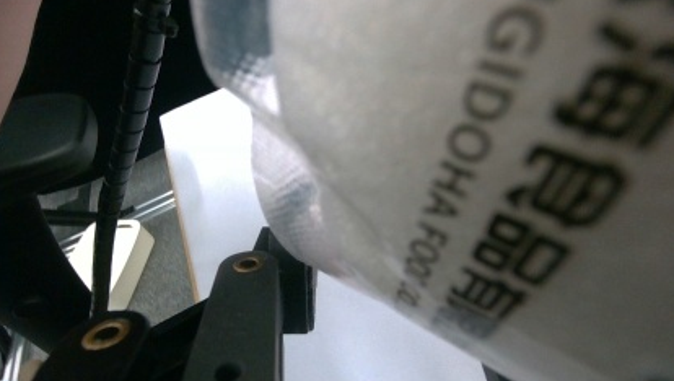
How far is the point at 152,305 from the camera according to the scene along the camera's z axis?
1027 millimetres

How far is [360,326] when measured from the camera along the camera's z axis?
19.4 cm

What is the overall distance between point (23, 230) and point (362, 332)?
0.830 ft

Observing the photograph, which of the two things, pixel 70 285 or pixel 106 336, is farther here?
pixel 70 285

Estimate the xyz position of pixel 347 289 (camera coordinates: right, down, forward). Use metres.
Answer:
(0.006, 0.059, 0.210)

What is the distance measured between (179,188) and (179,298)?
2.832ft

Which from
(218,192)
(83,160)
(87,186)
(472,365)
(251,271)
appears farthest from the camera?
(87,186)

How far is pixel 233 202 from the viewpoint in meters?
0.270

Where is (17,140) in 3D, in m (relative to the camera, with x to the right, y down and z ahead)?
(-0.188, -0.029, 0.205)

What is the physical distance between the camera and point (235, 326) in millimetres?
62

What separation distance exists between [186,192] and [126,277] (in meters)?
0.924

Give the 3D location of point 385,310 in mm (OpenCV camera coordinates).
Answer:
(27, 67, 197)

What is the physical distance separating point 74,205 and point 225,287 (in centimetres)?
155.5

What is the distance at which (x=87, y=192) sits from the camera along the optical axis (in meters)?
1.329

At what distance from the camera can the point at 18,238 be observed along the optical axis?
253 millimetres

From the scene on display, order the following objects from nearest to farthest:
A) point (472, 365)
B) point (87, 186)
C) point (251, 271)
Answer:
point (251, 271), point (472, 365), point (87, 186)

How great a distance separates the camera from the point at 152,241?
1.153m

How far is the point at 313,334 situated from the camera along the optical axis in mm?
198

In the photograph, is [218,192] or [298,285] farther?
[218,192]

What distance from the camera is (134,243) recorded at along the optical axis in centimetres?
107.0

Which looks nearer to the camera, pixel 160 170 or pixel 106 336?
pixel 106 336

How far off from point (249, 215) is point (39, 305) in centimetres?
20.2
